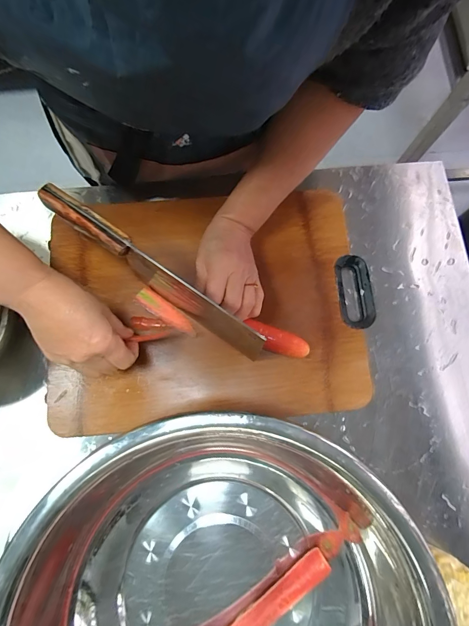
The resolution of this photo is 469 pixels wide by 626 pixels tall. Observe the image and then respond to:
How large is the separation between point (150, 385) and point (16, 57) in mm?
327

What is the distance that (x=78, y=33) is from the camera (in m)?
0.191

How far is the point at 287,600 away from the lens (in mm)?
368

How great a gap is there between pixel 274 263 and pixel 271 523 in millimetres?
318

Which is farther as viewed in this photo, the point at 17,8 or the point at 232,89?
the point at 232,89

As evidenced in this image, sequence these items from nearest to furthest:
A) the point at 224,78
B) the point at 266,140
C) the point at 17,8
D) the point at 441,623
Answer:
the point at 17,8 < the point at 224,78 < the point at 441,623 < the point at 266,140

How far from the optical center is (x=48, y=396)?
41.6 centimetres

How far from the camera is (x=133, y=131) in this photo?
1.074 ft

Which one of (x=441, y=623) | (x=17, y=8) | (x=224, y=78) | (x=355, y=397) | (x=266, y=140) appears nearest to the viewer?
(x=17, y=8)

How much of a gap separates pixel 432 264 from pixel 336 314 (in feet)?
0.554

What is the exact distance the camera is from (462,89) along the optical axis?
2.806 feet

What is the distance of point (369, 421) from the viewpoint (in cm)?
43.5

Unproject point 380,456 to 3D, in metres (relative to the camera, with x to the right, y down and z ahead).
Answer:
(0.182, 0.179, 0.427)

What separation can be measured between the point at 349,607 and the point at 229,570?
5.20 inches

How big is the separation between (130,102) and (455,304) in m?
0.458

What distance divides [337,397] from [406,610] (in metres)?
0.201

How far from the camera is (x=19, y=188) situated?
48.64 inches

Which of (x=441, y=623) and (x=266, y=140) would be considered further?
(x=266, y=140)

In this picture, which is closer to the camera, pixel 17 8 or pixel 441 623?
pixel 17 8

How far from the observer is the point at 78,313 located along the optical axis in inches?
12.46

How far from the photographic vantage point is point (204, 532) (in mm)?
403

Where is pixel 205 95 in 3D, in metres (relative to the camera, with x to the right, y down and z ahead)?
(-0.020, -0.155, 0.240)

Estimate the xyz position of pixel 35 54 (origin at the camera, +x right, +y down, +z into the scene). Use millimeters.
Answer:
(-126, -164, 213)
